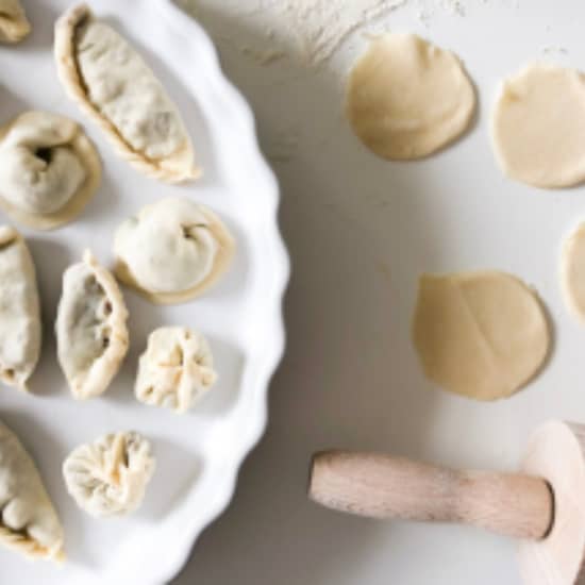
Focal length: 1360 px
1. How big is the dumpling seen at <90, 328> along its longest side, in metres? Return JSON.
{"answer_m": 0.064}
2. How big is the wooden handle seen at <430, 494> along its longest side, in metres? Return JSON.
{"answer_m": 0.106}
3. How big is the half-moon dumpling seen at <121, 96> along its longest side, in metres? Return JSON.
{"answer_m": 0.090}
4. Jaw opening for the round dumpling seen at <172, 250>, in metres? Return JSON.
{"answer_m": 0.052}
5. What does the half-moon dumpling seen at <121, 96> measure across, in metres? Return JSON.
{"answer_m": 0.033}
